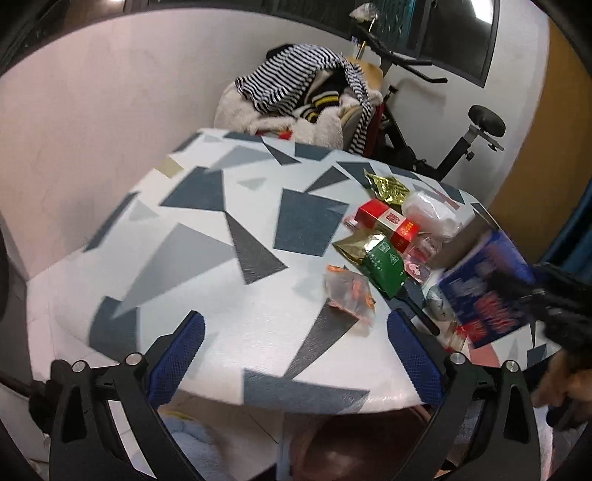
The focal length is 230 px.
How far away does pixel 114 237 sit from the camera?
0.248m

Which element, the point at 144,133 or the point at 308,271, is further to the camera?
the point at 144,133

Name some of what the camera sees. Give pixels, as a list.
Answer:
- clear orange-printed wrapper [349, 295]

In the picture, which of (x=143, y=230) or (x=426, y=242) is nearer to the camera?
(x=143, y=230)

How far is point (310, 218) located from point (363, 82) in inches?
29.98

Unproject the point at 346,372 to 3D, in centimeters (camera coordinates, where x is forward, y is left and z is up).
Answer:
(18.8, -5.0, -12.0)

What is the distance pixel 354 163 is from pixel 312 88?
42.1 cm

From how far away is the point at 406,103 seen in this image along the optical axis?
1.100 metres

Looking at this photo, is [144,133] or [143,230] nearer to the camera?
[143,230]

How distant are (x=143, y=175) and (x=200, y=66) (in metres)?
0.570

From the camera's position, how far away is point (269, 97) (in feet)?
2.444

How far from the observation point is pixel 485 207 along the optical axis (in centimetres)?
98.2

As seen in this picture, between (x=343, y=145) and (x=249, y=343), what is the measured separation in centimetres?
68.5

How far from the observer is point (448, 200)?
50.9 centimetres

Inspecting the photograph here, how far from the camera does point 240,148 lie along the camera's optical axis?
0.486 m

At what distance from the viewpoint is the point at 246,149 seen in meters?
0.487

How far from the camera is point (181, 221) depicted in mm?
290

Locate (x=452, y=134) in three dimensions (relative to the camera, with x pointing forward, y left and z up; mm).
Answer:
(966, -926, 651)
